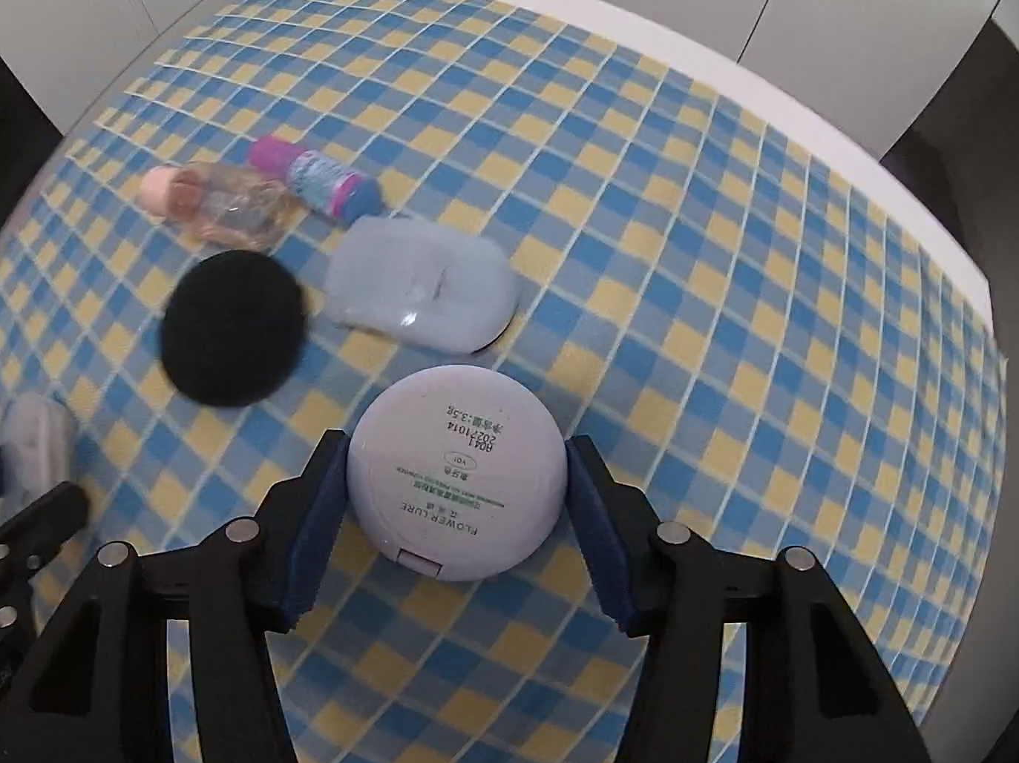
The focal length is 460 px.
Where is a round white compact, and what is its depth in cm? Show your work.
Location: (456, 461)
Opposite edges: (347, 472), (566, 472)
Size in pixels = 566 - 347 = 219 px
True size ≈ 5.5 cm
Distance from the camera = focal length * true size / size in pixels = 460 * 5.5 / 219 = 11.6 cm
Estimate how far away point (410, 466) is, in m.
0.11
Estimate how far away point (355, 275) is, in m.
0.16
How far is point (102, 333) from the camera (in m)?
0.15
